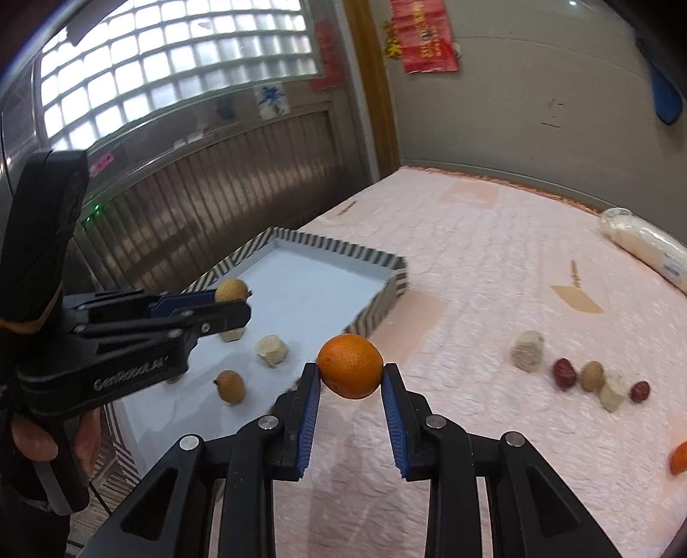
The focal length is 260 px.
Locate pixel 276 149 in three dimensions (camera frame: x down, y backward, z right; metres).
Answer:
(-0.336, -0.486, -0.148)

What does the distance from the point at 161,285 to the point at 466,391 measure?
19.34 inches

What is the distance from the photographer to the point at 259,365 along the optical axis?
23.6cm

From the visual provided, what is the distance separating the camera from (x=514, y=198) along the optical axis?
1.333ft

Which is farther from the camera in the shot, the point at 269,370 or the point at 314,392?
the point at 269,370

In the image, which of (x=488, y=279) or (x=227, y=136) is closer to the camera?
(x=488, y=279)

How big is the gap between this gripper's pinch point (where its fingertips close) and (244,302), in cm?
8.5

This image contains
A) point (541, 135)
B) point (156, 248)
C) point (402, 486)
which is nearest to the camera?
point (402, 486)

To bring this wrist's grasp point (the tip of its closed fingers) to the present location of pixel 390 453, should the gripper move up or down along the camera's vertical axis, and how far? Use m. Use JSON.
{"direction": "down", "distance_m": 0.065}

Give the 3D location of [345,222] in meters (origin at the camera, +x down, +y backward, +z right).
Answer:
(-0.135, -0.421, 0.001)

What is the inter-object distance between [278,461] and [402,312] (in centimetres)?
20.5

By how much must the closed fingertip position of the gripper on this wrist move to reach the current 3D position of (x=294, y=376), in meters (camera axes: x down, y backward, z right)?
(0.025, -0.091, -0.044)

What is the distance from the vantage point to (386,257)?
26.6 cm

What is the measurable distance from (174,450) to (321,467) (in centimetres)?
12.7

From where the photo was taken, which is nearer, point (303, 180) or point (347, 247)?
point (347, 247)

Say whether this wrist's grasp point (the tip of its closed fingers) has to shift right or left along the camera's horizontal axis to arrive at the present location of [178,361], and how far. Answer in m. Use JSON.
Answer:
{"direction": "left", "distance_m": 0.071}

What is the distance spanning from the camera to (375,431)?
173mm

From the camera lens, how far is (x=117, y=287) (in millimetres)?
327

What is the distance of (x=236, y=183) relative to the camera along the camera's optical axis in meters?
0.453

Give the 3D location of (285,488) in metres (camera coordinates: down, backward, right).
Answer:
(0.129, -0.150, -0.042)

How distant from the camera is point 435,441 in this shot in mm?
70

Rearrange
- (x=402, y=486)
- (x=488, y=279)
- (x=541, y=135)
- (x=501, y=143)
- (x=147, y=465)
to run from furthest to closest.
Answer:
(x=501, y=143) → (x=541, y=135) → (x=488, y=279) → (x=147, y=465) → (x=402, y=486)

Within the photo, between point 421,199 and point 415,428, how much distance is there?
452mm

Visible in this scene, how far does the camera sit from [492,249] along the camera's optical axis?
30.1 cm

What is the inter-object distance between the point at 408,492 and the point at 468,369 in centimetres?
10.8

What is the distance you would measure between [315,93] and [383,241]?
0.452m

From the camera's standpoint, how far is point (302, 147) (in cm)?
53.5
